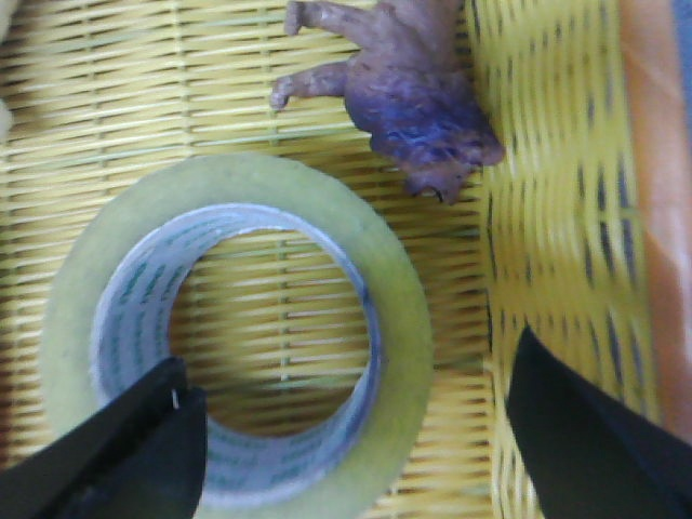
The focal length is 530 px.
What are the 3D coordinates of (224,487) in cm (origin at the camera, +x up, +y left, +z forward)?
(-6.8, 3.3, 15.2)

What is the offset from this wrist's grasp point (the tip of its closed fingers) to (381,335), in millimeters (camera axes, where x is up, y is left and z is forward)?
(7, -8, 32)

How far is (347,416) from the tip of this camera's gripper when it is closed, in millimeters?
45

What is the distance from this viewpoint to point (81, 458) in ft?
0.249

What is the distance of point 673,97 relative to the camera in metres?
0.134

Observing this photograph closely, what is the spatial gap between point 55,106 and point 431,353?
0.170 metres

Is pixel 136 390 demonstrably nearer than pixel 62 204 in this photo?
Yes

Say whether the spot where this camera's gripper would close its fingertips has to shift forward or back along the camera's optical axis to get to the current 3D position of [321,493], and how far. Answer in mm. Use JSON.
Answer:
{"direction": "forward", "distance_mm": 30}

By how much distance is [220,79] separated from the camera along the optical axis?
0.676ft

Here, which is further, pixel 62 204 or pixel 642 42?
pixel 62 204

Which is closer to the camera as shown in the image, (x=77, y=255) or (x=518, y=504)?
(x=77, y=255)

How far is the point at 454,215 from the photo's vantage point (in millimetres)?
200

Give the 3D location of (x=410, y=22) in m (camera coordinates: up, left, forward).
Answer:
(0.071, -0.021, 0.169)

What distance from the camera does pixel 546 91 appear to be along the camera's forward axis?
16.3 centimetres

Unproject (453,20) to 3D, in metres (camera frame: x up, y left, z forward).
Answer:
(0.074, -0.036, 0.175)

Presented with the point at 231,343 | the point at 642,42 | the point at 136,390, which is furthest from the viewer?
the point at 231,343

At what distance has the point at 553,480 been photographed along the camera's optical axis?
9.6 centimetres

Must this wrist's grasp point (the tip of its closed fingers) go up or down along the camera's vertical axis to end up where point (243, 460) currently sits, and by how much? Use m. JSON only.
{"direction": "down", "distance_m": 0.037}

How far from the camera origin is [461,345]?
197mm

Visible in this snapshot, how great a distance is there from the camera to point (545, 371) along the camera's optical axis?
3.90 inches

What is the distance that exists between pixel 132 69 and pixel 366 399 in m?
0.152

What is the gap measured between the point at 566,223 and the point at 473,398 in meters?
0.075

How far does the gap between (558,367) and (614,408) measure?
15 millimetres

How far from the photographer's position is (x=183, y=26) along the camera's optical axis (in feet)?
0.680

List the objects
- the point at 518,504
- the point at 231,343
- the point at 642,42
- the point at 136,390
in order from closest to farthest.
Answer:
the point at 136,390 → the point at 642,42 → the point at 518,504 → the point at 231,343

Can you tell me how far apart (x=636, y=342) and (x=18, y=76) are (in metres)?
0.231
